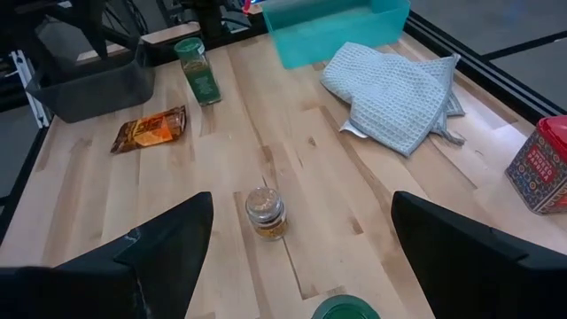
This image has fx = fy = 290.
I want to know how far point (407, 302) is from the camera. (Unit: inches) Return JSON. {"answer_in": 10.6}
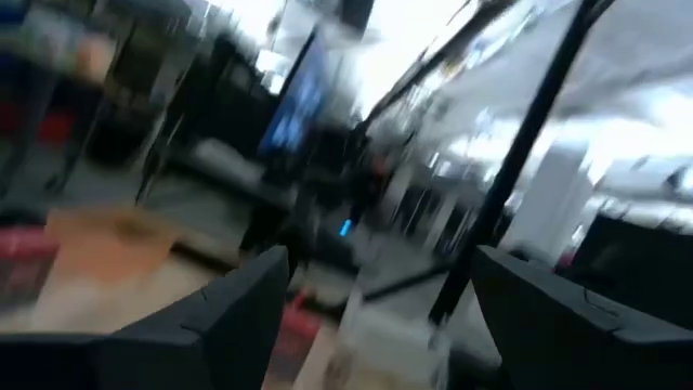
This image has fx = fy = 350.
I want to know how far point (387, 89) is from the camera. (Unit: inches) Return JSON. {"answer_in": 133.7}
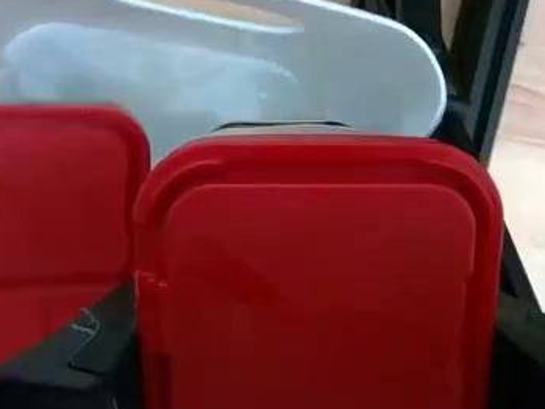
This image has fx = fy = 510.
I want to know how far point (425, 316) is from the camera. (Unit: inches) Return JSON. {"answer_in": 2.8}
